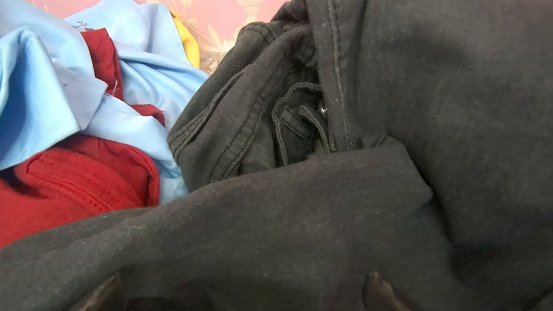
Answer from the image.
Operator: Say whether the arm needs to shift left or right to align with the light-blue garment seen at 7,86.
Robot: Relative to the end effector, the light-blue garment seen at 7,86 falls on the left.
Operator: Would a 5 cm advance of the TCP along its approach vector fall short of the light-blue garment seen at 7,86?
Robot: yes
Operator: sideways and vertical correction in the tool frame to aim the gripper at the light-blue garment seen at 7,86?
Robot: To line the gripper up with the light-blue garment seen at 7,86 in its own frame, it should move 11.9 cm left and 5.8 cm up.
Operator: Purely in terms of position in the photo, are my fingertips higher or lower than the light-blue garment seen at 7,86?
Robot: The fingertips are lower in the photo.
